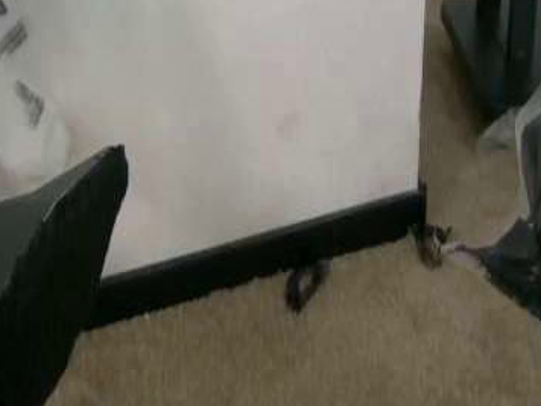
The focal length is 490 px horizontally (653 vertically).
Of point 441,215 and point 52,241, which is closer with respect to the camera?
point 52,241

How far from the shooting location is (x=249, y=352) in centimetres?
57.3

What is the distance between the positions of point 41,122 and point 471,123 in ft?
2.284

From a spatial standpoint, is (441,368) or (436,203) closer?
(441,368)

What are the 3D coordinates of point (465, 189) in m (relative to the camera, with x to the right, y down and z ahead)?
(0.292, -0.016, 0.737)

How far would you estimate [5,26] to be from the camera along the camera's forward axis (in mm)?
440

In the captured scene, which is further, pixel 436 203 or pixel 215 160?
pixel 436 203

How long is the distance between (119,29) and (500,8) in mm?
840

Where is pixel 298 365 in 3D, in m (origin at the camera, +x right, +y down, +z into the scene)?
(0.030, 0.133, 0.554)

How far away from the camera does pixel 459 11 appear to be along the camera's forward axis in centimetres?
104.2

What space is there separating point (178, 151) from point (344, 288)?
9.52 inches

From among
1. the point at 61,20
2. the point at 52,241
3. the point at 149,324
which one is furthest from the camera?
the point at 149,324

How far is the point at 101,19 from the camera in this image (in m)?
0.483

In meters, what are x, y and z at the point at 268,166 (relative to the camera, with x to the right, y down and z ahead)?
(-0.004, -0.033, 0.593)

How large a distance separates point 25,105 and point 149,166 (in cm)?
14.5

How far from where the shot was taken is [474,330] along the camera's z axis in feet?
1.850

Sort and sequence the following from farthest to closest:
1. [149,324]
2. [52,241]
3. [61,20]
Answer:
1. [149,324]
2. [61,20]
3. [52,241]

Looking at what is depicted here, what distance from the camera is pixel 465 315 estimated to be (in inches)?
22.86

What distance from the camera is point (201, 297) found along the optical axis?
2.068ft

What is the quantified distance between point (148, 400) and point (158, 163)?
0.192 meters

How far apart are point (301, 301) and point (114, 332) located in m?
0.227

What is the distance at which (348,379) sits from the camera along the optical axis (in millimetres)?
536

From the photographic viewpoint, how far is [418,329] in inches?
22.54
